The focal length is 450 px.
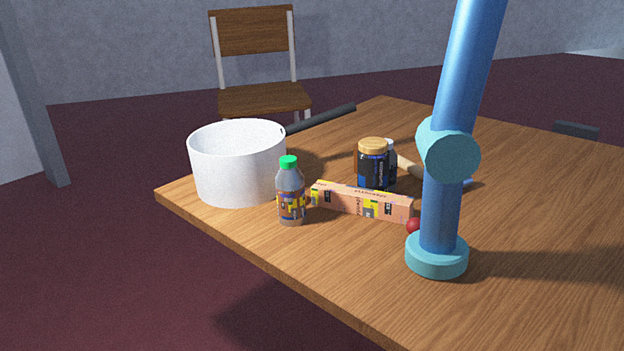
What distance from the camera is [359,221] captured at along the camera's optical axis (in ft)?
2.745

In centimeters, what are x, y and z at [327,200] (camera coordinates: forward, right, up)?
(87.1, 3.0, -4.7)

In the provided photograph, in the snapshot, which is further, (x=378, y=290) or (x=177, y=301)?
(x=177, y=301)

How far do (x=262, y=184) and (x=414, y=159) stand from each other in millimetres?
375

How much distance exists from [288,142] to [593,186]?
0.687 meters

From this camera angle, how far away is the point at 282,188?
79.6 cm

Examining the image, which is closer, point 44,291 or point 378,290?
point 378,290

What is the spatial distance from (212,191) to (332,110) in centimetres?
30.8

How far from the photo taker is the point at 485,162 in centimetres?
102.2

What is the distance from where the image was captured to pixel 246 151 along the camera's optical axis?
3.448ft

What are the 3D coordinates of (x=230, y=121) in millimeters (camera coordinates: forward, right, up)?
(1015, -181, 121)

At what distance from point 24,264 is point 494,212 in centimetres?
186.9

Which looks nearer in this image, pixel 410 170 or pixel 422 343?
pixel 422 343

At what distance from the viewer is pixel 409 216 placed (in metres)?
0.812

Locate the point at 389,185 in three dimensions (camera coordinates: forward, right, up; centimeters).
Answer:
(91.6, 15.7, -2.0)

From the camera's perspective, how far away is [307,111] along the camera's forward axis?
83.43 inches

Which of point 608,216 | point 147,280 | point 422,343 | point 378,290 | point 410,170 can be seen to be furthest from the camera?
point 147,280

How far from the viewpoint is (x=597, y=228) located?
0.780 meters

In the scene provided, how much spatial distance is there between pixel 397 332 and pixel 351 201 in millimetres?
298

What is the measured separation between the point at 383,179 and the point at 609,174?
1.617 feet

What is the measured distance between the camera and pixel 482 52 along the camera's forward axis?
0.544 meters

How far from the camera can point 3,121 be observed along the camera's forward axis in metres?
2.452

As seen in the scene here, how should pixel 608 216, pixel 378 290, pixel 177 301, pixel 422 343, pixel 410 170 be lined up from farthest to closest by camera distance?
pixel 177 301, pixel 410 170, pixel 608 216, pixel 378 290, pixel 422 343
